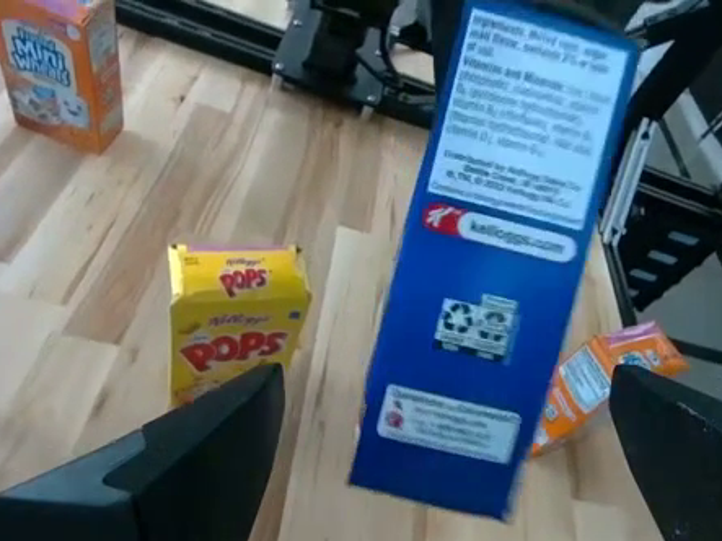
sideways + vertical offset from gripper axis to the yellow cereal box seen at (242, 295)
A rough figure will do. Left 10 cm and down 4 cm.
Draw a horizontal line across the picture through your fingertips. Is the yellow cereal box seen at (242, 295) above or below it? Above.
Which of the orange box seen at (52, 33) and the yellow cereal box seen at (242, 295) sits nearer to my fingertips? The yellow cereal box.
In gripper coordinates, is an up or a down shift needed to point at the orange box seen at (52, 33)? Up.
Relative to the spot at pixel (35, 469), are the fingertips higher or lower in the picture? Higher.
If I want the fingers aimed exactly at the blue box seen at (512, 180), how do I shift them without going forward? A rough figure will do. Right 1 cm and up 4 cm.
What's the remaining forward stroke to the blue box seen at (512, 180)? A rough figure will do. About 3 cm.
